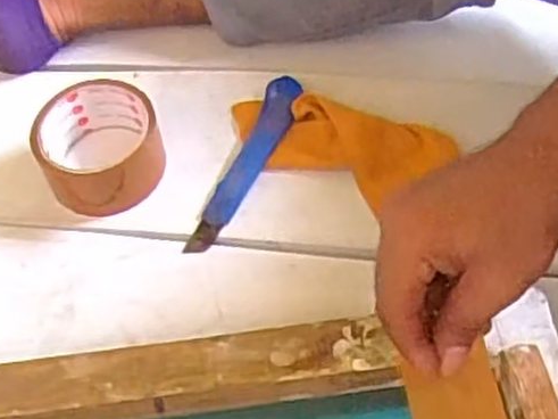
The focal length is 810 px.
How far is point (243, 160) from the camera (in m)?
0.598
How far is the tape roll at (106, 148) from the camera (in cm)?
60.7
